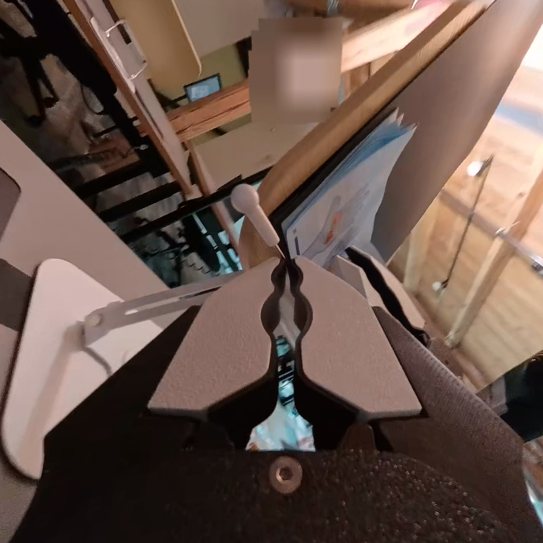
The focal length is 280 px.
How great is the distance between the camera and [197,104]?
7.451 feet

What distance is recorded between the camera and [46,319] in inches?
8.25

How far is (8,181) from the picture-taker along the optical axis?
24.7 cm

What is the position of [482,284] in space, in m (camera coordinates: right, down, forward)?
(2.675, 0.162, 3.382)

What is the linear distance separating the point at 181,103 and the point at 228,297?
605.6 cm

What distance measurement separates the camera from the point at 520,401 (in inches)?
6.35

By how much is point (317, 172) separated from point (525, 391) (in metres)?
0.18

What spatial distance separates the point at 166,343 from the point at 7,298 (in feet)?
0.59

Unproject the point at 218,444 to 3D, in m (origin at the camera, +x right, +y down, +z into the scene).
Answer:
(-0.010, 0.034, 0.056)

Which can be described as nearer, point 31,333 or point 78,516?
point 78,516

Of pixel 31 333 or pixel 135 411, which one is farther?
pixel 31 333

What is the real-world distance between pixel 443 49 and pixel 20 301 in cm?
31.3

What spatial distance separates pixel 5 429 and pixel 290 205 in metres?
0.18

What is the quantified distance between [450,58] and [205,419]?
239 millimetres

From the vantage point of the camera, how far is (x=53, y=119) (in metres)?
1.95

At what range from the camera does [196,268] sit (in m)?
3.67

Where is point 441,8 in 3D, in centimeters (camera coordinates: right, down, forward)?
(132.7, -203.0, 216.7)

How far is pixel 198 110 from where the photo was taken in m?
2.24

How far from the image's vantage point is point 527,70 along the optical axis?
5.866ft

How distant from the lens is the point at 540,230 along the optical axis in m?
2.59
